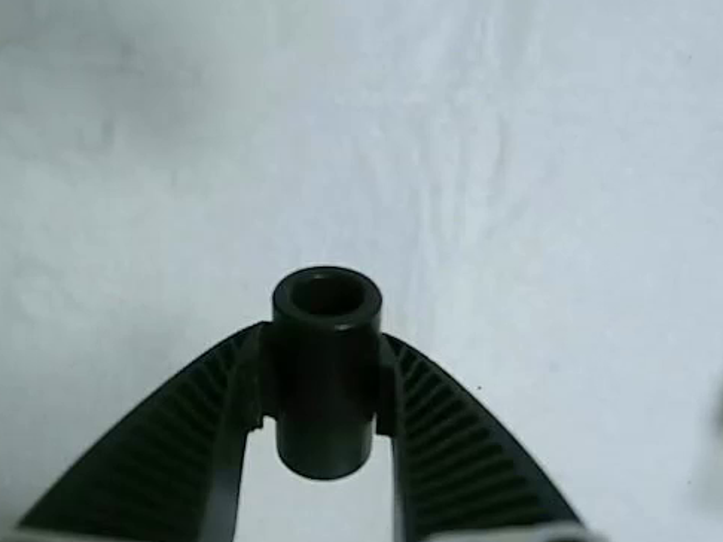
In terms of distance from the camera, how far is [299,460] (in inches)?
5.59

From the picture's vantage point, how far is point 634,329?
0.736ft

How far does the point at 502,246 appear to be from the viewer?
0.702ft

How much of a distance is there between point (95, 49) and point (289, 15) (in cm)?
5.7

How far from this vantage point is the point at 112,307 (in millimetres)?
216

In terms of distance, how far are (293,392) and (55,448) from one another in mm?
139

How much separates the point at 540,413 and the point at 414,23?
13.5 cm

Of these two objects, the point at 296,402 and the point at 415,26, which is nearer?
the point at 296,402

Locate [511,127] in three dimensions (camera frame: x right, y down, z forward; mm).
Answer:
(45, -43, 202)

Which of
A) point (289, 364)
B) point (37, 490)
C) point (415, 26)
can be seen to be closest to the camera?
point (289, 364)

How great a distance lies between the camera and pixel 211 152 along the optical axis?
0.202 metres

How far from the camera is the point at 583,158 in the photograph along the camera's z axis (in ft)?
0.676

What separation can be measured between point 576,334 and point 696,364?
0.140 feet

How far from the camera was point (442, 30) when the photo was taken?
193 mm

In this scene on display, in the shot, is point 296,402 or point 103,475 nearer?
point 103,475

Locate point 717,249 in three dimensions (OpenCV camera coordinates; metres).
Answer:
(0.113, -0.007, 0.216)

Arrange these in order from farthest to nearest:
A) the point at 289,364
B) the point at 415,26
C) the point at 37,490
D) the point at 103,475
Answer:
1. the point at 37,490
2. the point at 415,26
3. the point at 289,364
4. the point at 103,475

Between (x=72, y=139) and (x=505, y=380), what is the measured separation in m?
0.158

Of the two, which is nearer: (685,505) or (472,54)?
(472,54)

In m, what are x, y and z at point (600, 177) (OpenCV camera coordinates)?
(0.074, -0.029, 0.208)

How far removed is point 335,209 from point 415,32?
0.057 meters

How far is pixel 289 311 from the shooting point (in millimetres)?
126

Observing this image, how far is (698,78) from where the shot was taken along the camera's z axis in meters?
0.199
